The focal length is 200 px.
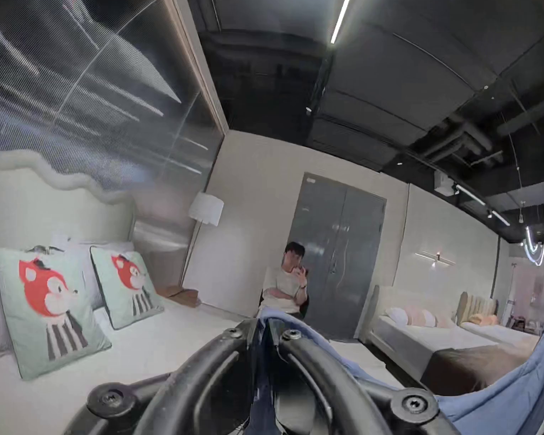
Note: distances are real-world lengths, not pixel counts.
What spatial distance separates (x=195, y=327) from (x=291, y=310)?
3.108ft

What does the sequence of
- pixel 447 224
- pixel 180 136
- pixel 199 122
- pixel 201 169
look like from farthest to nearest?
pixel 447 224, pixel 201 169, pixel 199 122, pixel 180 136

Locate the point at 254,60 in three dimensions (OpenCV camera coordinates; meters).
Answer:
(-0.257, -2.448, 2.536)

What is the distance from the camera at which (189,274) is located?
8.972 feet

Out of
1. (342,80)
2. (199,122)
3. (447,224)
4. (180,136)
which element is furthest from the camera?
(447,224)

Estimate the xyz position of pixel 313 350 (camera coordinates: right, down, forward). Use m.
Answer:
(0.017, 0.051, 0.066)

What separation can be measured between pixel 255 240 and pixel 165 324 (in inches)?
79.54

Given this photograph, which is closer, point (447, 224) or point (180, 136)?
point (180, 136)

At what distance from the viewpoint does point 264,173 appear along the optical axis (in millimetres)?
3046

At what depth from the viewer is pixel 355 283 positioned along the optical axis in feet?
9.257

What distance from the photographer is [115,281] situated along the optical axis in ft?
2.453

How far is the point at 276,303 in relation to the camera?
5.473 feet

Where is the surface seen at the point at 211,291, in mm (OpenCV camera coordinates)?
(-878, 1062, 2706)

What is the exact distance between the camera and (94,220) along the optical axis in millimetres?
913

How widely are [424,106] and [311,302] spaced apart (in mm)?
2894

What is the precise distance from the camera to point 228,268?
9.111 feet

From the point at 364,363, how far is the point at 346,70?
7.669 ft

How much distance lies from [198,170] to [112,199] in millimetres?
1547

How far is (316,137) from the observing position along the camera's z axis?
9.447 feet

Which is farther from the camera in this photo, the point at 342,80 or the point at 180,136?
the point at 180,136

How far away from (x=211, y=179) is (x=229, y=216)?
2.150 feet

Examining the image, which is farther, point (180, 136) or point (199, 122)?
point (199, 122)

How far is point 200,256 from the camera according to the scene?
2790 millimetres
